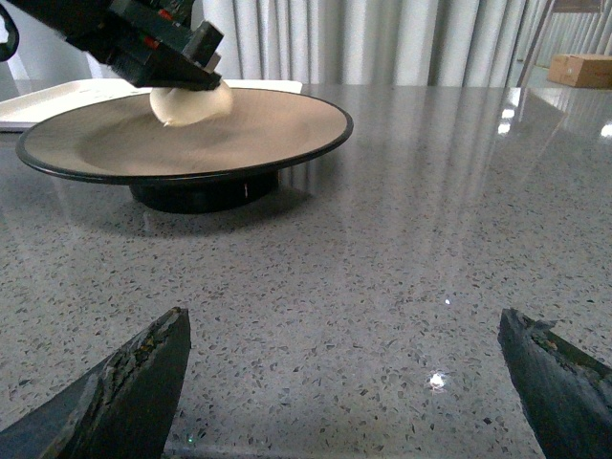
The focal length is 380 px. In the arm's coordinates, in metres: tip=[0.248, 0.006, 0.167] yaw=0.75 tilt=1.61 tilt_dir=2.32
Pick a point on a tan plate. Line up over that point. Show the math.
Tan plate: at (113, 141)
Going straight down, the gripper lands at: (334, 438)
Offset right in the picture ≈ -0.158 m
Offset up in the picture ≈ 0.212 m
Picture right, in the arm's axes = (cos(yaw), sin(yaw)) = (cos(0.75), sin(0.75)) = (0.732, 0.682)
Picture up, in the arm's axes = (-sin(yaw), cos(yaw)) = (-0.682, 0.732)
Move = offset right * picture right + offset up * picture up = -0.158 * (0.732, 0.682) + 0.212 * (-0.682, 0.732) = (-0.260, 0.047) m
Goal = tip + move = (0.248, 0.006) + (-0.260, 0.047) = (-0.012, 0.053) m
Distance to move = sqrt((-0.260)^2 + 0.047^2) = 0.264 m
Lined up to begin with (within 0.02 m)? 0.264 >= 0.02, so no
